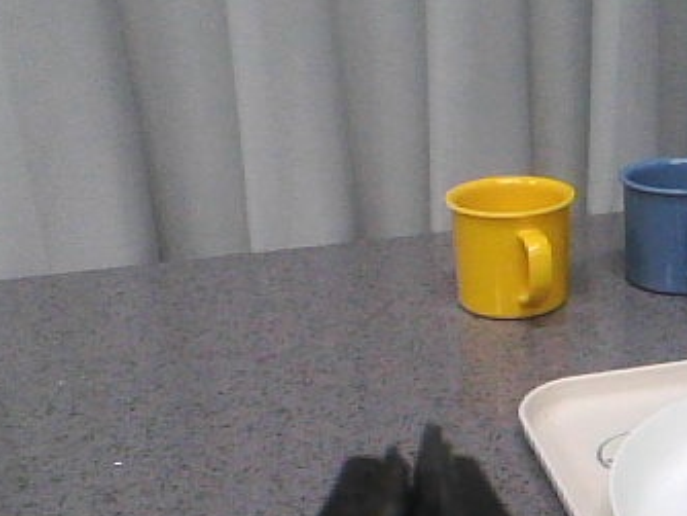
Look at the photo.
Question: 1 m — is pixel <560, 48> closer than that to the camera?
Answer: yep

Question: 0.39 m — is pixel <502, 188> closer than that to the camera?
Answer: nope

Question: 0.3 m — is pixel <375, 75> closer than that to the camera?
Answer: nope

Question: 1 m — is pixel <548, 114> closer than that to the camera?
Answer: yep

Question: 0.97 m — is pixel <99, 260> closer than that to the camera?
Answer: yep

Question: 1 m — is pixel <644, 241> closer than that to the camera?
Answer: yep

